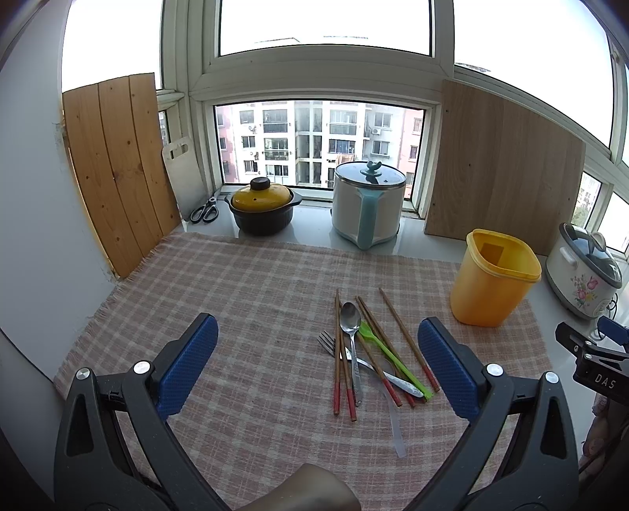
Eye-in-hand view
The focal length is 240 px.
Out of pixel x=358, y=129 and pixel x=363, y=237, which is closer in? Format: JSON
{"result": "pixel x=363, y=237"}
Camera-to-pixel x=264, y=44 range (cm)? Format: JSON
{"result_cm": 47.8}
how far away is pixel x=388, y=77 from the camera in this shot
Measure in cm. Format: JSON
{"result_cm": 45.6}
quick check: pixel x=461, y=173 or pixel x=206, y=430 closer to cam? Format: JSON
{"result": "pixel x=206, y=430"}
Tell me the distance between pixel x=486, y=178 and pixel x=363, y=237. Measure in cm. Format: JSON
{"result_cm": 37.4}
Guess how far pixel x=486, y=178 is from the lens. Measure in cm. Format: JSON
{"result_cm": 49.0}
